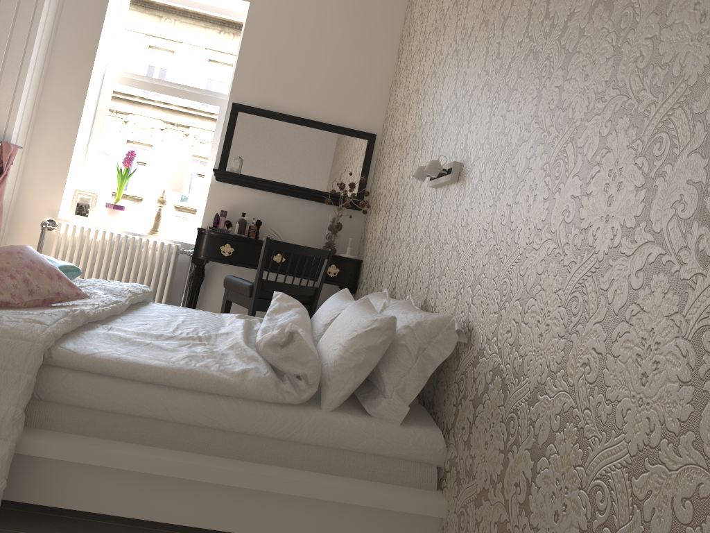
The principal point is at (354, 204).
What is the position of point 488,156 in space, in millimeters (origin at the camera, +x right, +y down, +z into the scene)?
(415, -150, 1901)

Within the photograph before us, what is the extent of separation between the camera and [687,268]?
0.89 meters

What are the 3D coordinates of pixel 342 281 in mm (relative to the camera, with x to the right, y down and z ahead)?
(-79, 500, 3999)

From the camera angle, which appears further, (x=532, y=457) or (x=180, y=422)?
(x=180, y=422)

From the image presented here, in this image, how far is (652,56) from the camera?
1.10 metres

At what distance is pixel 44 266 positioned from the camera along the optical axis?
1996mm

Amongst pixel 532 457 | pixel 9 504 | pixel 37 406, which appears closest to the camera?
pixel 532 457

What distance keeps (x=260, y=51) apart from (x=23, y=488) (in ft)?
11.2

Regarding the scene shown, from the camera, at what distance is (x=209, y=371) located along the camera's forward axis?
1669mm

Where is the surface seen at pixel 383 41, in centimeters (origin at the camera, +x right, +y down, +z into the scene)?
(21, -120, 453)

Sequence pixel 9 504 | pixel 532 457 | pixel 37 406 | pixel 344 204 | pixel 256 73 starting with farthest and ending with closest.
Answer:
pixel 256 73, pixel 344 204, pixel 9 504, pixel 37 406, pixel 532 457

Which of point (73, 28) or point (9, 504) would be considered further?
point (73, 28)

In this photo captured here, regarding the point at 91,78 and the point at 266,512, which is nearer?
the point at 266,512

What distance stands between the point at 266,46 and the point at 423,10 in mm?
1263

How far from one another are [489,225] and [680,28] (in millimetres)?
834

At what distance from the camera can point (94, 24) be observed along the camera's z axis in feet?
14.0

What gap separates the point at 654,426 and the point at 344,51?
3917 mm

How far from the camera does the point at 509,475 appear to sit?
131 cm

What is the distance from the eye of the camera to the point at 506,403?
4.59 feet

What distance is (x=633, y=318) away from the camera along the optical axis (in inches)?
39.0

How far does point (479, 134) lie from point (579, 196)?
820mm

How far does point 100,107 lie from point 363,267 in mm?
2281

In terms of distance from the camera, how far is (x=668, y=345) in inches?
35.1
